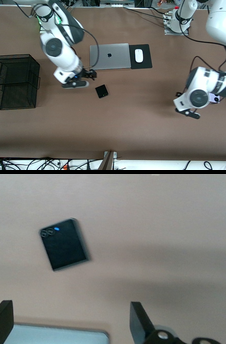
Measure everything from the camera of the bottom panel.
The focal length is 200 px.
the small square black folded phone at <63, 244> separation from fingertips - 21 centimeters
planar end effector move to the shut silver laptop at <34, 342> - left 9 centimeters; down 18 centimeters
remaining stroke from the jaw tips to the shut silver laptop at <34, 342> - 21 centimeters
